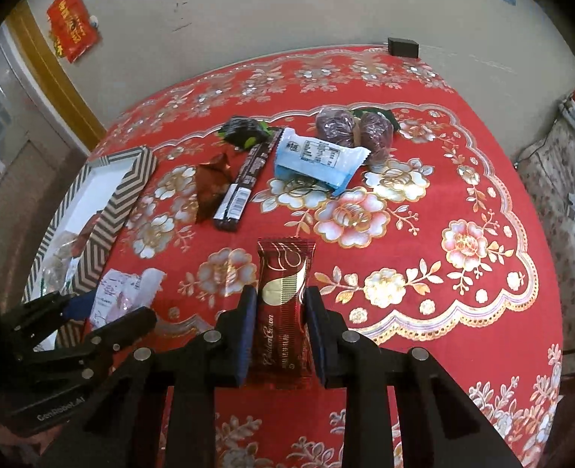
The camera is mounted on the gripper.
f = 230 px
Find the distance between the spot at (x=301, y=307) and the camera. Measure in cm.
11
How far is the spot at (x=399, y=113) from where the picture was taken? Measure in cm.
24
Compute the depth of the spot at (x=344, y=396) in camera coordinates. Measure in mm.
122
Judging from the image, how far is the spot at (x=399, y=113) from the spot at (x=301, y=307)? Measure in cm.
27
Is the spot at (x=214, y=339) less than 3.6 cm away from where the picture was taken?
Nope.
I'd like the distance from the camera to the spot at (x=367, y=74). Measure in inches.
12
